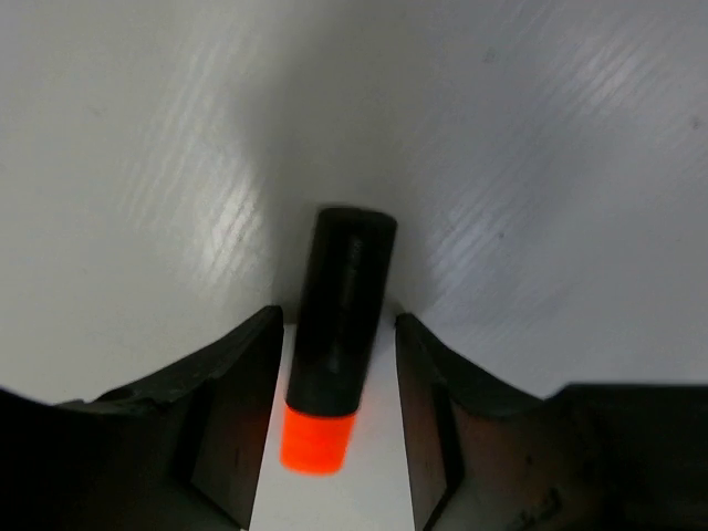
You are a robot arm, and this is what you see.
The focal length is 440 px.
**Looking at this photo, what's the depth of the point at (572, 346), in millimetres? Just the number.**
158

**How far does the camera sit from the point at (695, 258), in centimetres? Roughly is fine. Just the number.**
14

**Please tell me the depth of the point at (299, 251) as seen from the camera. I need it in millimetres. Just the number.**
141

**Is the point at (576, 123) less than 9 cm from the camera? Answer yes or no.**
No

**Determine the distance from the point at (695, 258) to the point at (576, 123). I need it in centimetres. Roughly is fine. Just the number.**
6

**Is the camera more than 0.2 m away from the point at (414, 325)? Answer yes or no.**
No

